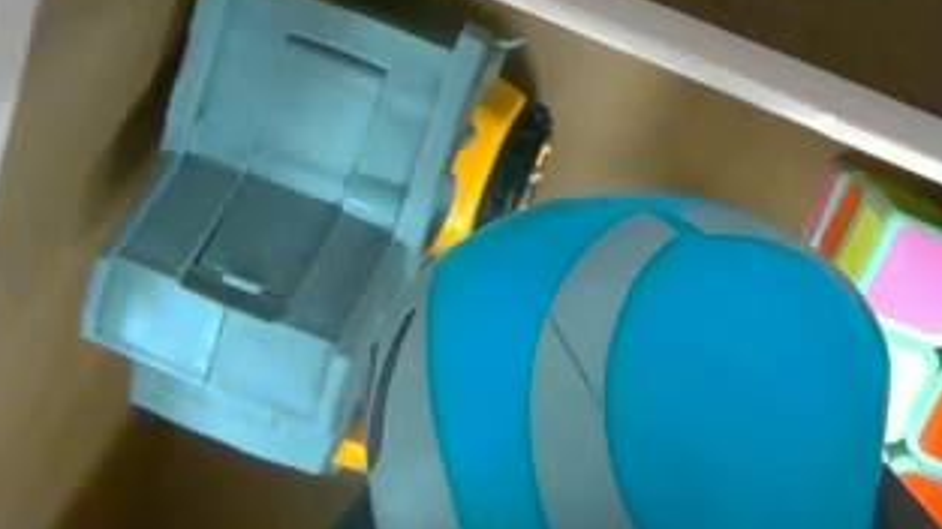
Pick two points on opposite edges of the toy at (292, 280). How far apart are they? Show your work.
True span ≈ 7.7 cm
Endpoints: (232, 443), (388, 23)
Apparent span = √((388 - 232)² + (443 - 23)²) = 448 px
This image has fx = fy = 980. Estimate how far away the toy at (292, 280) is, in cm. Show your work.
Depth = focal length · true span / apparent span = 980 · 7.7 / 448 = 16.8 cm
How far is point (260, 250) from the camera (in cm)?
15.5
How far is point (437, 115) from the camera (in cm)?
15.5
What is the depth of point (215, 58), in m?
0.157
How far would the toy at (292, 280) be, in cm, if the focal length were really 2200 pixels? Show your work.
Depth = focal length · true span / apparent span = 2200 · 7.7 / 448 = 37.8 cm
